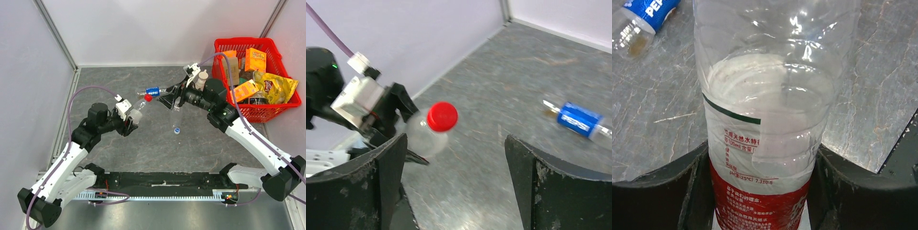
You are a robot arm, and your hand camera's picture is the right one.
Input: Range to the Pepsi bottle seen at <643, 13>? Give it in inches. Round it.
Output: 12 inches.
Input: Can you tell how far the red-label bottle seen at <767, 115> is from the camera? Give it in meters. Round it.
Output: 0.07 meters.
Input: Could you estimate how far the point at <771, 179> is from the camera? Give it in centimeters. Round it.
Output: 8 centimeters.
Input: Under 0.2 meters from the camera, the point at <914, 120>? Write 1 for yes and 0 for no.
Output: 0
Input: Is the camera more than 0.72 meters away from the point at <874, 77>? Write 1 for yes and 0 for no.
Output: 0
